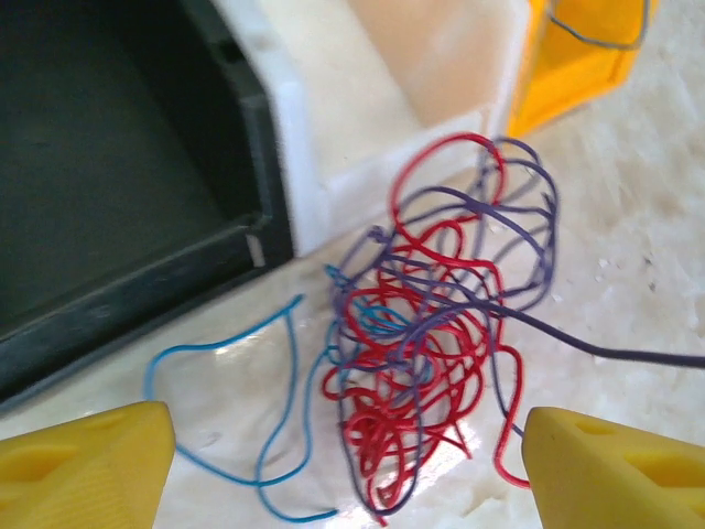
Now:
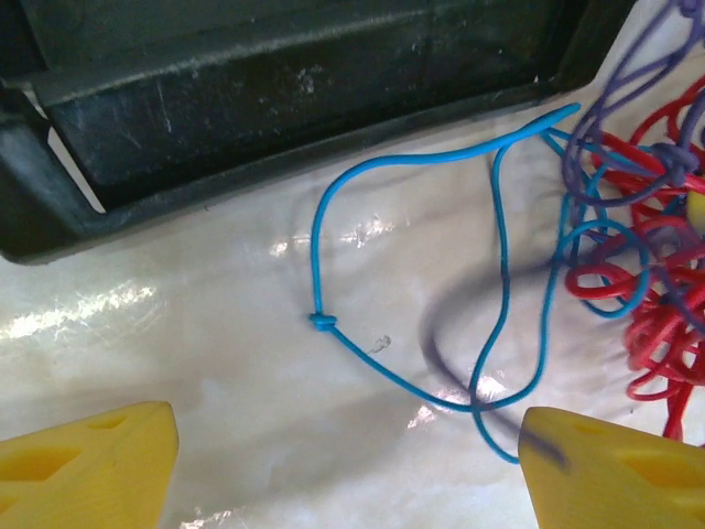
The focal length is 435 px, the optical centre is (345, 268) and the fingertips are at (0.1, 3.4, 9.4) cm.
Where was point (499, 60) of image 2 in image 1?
[225, 265]
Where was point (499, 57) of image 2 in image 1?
[225, 265]
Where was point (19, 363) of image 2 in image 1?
out of view
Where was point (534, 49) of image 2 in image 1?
[245, 254]
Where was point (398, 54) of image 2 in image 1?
[150, 285]
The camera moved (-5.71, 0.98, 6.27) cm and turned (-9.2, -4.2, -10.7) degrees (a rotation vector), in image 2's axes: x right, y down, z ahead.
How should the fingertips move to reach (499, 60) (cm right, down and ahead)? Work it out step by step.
In image 1: (225, 265)
Lens distortion: small
With the camera's turn undone = (225, 265) rotated by (9.2, 4.2, 10.7) degrees = (266, 176)
Parallax in x = 266 - 499 = -233 px
Pixels from centre = 266 - 345 = -79 px
Depth = (focal length * move right - pixels from centre * move ahead) / parallax = (435 * (-5.71) - (-79) * 6.27) / (-233) = (-2483.85 - (-495.33)) / (-233) = -1988.52 / (-233) = 8.5 cm
Right of the camera = (x - centre x) * depth / focal length = (499 - 345) * 8.5 / 435 = 3.0 cm
Down from the camera = (y - centre y) * depth / focal length = (60 - 268) * 8.5 / 435 = -4.1 cm
Offset = (right, down, depth) - fingertips = (3.0, -4.1, 8.5) - (0.1, 3.4, 9.4) = (2.9, -7.5, -0.9) cm
Would closing now pinch that exact spot? no
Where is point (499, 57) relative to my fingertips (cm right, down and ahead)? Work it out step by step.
In image 1: (225, 265)
Lens distortion: small
With the camera's turn undone = (225, 265) rotated by (9.2, 4.2, 10.7) degrees = (266, 176)
Parallax in x = 266 - 499 = -233 px
Pixels from centre = 266 - 345 = -79 px
Depth = (focal length * move right - pixels from centre * move ahead) / parallax = (435 * (-5.71) - (-79) * 6.27) / (-233) = (-2483.85 - (-495.33)) / (-233) = -1988.52 / (-233) = 8.5 cm
Right of the camera = (x - centre x) * depth / focal length = (499 - 345) * 8.5 / 435 = 3.0 cm
Down from the camera = (y - centre y) * depth / focal length = (57 - 268) * 8.5 / 435 = -4.1 cm
Offset = (right, down, depth) - fingertips = (3.0, -4.1, 8.5) - (0.1, 3.4, 9.4) = (2.9, -7.5, -0.9) cm
Would closing now pinch that exact spot? no
